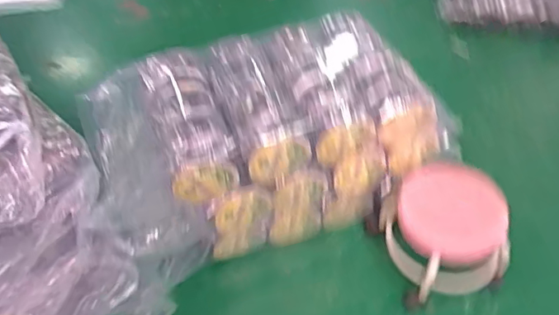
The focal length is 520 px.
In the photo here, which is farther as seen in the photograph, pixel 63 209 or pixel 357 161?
pixel 357 161

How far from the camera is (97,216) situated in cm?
118.6

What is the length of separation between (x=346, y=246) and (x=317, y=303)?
173mm

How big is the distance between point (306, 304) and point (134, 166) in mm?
605

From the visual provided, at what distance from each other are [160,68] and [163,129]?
180 millimetres

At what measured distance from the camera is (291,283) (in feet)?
4.855

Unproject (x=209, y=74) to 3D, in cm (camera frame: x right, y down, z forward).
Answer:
(-18.4, -21.5, 134.0)

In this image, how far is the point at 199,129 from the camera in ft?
3.866

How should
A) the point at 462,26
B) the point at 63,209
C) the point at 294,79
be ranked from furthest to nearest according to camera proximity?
the point at 462,26
the point at 294,79
the point at 63,209

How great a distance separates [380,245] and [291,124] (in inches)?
17.84

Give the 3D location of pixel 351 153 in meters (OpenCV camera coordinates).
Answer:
(0.186, -0.011, 1.366)

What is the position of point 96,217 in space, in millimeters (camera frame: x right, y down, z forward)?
(-424, 137, 1186)

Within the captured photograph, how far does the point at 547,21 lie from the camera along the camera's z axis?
2006mm

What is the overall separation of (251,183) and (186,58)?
391 millimetres

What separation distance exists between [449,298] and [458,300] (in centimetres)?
2.5

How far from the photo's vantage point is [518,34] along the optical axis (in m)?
2.083

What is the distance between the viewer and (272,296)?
147.7 cm

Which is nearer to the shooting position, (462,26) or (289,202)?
(289,202)

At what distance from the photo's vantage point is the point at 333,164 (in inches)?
51.21

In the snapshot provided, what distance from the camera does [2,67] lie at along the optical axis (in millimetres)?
1079

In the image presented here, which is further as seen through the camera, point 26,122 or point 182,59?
point 182,59

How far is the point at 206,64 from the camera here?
1.349 m

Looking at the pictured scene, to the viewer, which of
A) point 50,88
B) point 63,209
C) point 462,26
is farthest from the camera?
point 462,26
